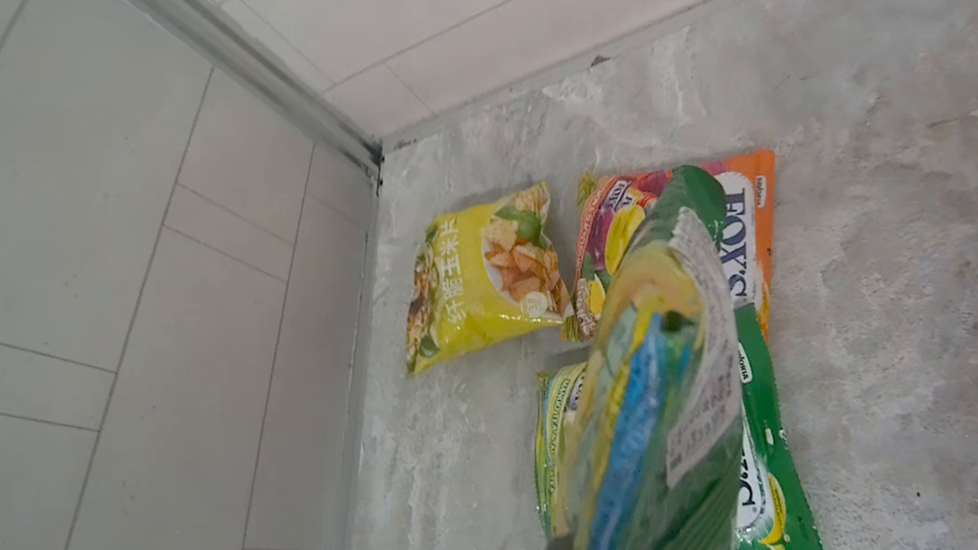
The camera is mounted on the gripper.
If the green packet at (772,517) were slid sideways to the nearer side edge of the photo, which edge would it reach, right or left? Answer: right
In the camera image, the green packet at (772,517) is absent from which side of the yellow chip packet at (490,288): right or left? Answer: left
